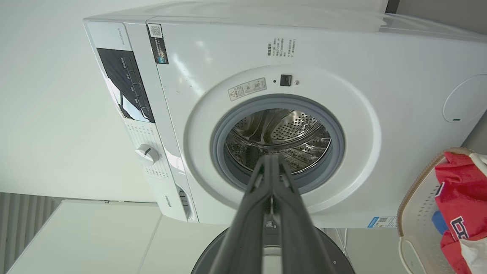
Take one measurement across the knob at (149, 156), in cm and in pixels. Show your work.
Real span ≈ 5.3 cm
Edge pixels: (139, 146), (155, 162)
Span in pixels = √((155 − 139)² + (162 − 146)²) = 23 px
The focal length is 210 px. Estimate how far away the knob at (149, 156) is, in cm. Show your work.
Depth = focal length × real span ÷ span in pixels = 210 × 5.3 ÷ 23 = 48.4 cm
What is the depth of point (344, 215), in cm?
68.3
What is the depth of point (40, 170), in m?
1.369
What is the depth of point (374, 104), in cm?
43.0
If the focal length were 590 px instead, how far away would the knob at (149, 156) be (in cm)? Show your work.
Depth = focal length × real span ÷ span in pixels = 590 × 5.3 ÷ 23 = 136.0 cm
